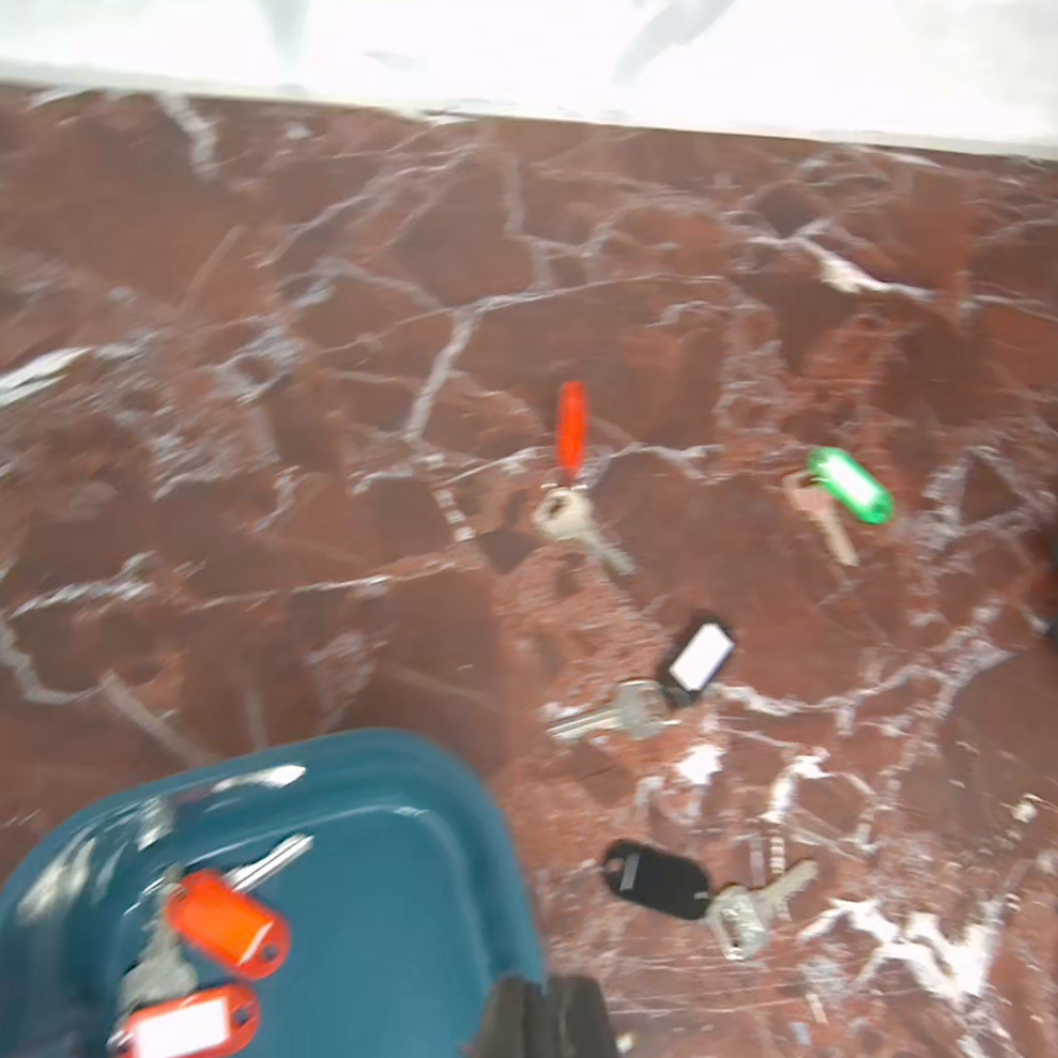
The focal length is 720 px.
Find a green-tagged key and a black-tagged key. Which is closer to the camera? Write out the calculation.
Green-tagged key: pixel (830, 462), depth ≈ 38.3 cm
Black-tagged key: pixel (652, 876), depth ≈ 30.5 cm
Compare the depths: 30.5 < 38.3
Answer: black-tagged key
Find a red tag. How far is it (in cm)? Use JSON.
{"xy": [573, 386], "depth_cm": 36.4}
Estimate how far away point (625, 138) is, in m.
0.445
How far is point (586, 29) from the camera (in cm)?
43.3
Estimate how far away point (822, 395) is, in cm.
40.1
